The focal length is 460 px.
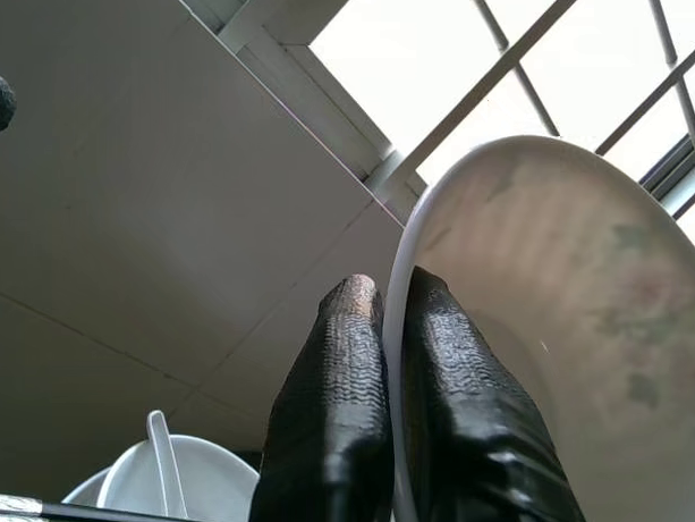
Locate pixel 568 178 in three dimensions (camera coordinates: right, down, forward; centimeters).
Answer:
(6.4, -2.4, 13.3)

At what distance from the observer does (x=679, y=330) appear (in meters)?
0.15

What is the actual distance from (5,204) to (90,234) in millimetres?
53

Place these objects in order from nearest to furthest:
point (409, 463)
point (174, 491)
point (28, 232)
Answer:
point (409, 463) < point (174, 491) < point (28, 232)

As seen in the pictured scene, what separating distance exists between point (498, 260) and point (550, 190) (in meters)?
0.03

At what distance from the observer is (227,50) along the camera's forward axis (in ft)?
1.00

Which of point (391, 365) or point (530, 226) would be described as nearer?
point (391, 365)

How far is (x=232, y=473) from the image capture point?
0.30 metres

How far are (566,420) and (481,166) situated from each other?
0.10 m

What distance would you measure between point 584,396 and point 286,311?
0.29m

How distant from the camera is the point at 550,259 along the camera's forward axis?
15.3 centimetres

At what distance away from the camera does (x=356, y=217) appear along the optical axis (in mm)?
396

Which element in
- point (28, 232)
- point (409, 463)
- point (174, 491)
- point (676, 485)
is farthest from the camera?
point (28, 232)

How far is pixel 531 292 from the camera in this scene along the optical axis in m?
0.16

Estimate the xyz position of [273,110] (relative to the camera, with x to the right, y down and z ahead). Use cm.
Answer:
(-5.3, -10.9, 33.2)

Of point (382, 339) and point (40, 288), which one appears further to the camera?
point (40, 288)

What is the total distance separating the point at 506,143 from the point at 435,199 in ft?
0.10

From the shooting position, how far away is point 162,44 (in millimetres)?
289

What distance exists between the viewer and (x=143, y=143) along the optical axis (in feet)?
1.03

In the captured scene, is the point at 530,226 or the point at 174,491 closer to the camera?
the point at 530,226

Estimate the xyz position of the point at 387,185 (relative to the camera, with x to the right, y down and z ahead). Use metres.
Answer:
(0.039, -0.075, 0.455)

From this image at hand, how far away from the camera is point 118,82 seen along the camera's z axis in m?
0.29

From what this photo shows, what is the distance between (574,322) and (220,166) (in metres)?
0.26
